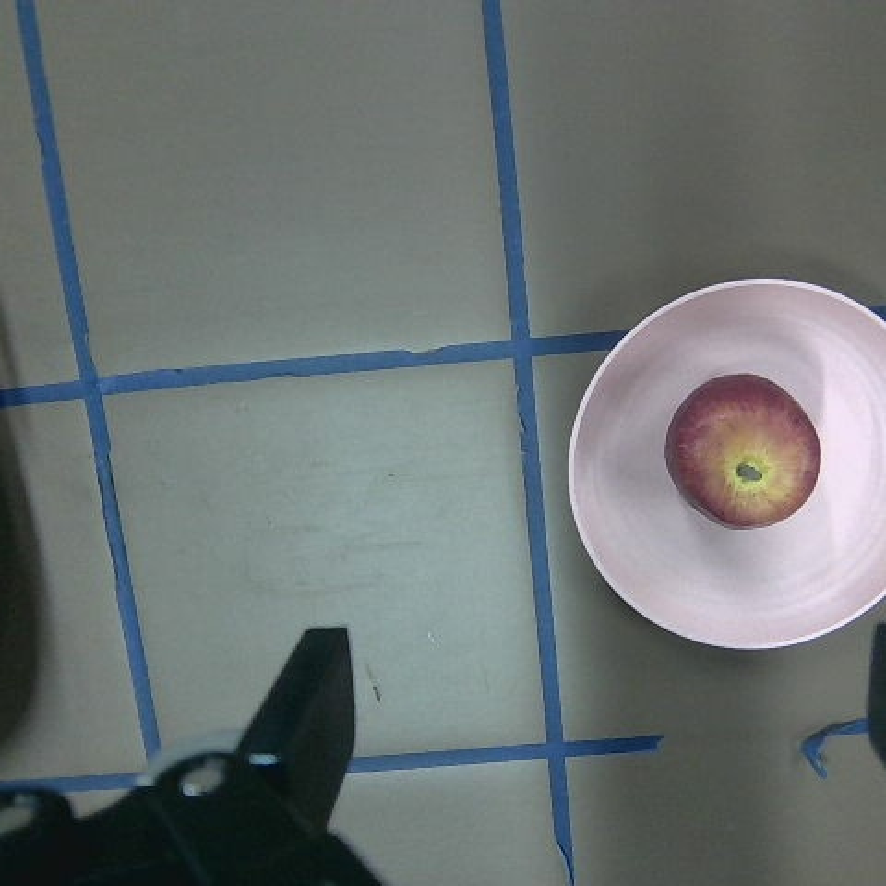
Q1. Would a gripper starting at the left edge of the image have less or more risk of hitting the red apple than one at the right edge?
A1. less

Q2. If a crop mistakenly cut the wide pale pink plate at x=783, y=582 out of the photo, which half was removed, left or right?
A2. right

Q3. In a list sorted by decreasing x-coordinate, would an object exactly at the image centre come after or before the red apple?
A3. after

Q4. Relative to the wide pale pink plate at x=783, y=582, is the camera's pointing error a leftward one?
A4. yes

